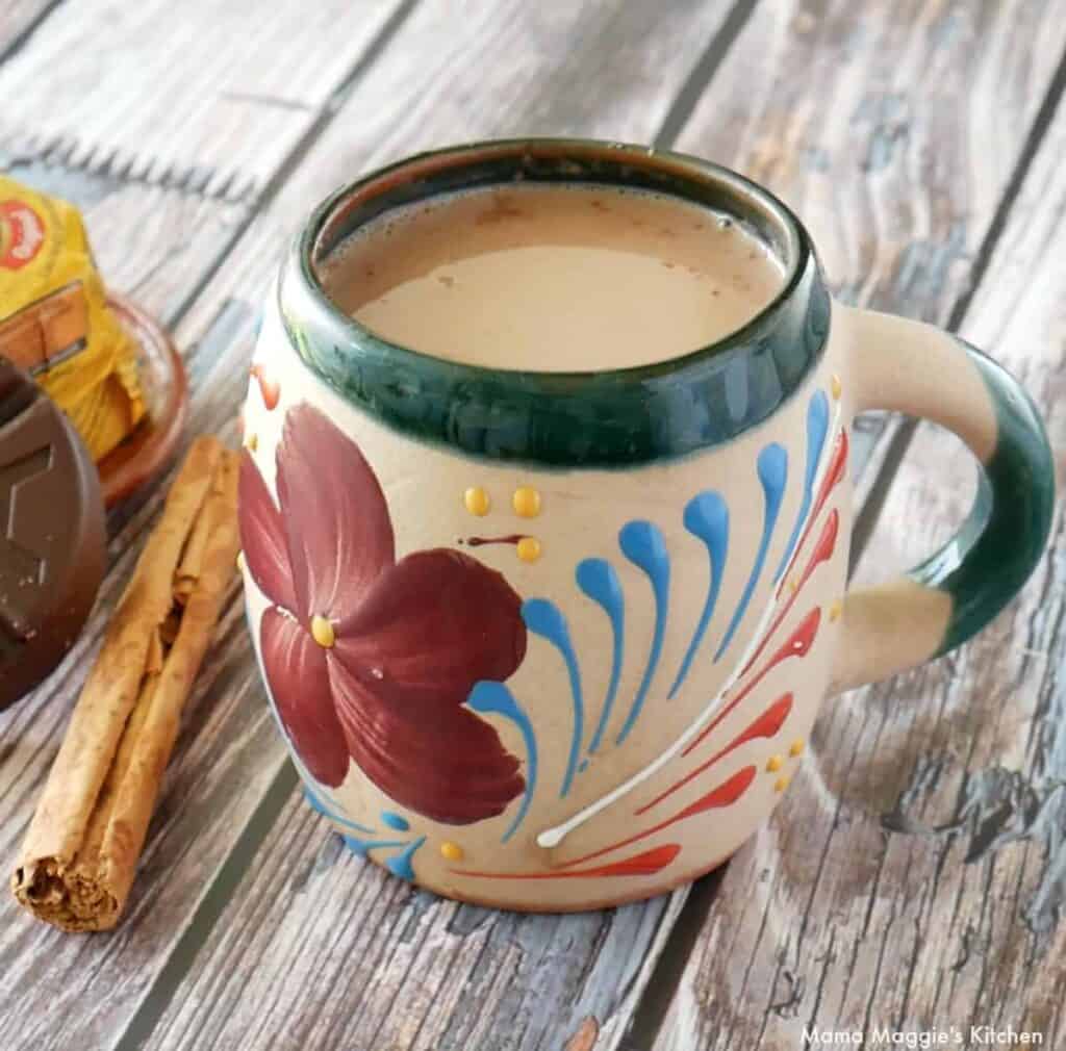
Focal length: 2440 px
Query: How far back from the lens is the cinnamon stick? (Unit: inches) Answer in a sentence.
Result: The camera sees the cinnamon stick at a depth of 15.5 inches.
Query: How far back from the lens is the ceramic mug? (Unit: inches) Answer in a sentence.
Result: The camera sees the ceramic mug at a depth of 12.5 inches.
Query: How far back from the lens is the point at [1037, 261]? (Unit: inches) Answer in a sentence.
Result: The camera sees the point at [1037, 261] at a depth of 20.3 inches.
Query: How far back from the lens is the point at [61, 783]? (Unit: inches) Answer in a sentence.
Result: The camera sees the point at [61, 783] at a depth of 14.9 inches.
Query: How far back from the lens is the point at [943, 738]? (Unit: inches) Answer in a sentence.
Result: The camera sees the point at [943, 738] at a depth of 16.0 inches.
